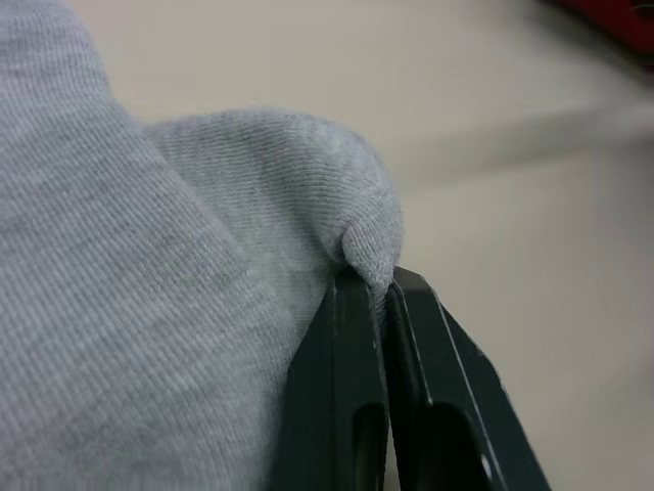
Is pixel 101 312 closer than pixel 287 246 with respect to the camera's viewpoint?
Yes

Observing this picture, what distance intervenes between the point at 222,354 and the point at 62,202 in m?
0.039

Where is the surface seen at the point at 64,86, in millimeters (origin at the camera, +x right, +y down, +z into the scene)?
(-53, -32, 80)

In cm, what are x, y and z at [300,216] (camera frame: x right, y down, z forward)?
(-0.6, -0.6, 8.8)

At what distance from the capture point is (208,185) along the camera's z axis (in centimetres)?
8.8

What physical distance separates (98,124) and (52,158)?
0.011m

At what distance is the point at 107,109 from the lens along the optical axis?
3.19 inches

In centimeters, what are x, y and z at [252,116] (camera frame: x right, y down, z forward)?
(-1.7, -3.0, 9.3)

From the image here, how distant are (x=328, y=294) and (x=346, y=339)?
1.1 cm

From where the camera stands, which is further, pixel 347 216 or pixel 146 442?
pixel 347 216

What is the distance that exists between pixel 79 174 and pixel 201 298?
0.032 metres

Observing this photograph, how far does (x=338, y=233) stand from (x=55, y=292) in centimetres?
5.0

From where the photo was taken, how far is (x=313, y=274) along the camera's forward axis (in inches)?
3.31

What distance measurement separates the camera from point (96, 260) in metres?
0.066

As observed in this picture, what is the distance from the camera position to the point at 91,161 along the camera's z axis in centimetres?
7.4

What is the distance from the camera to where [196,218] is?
0.077 m

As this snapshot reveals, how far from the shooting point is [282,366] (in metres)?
0.071

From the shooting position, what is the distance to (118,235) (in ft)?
0.227

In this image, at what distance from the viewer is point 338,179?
0.085 m

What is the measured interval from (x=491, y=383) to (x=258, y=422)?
36 mm

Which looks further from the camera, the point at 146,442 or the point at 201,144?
the point at 201,144
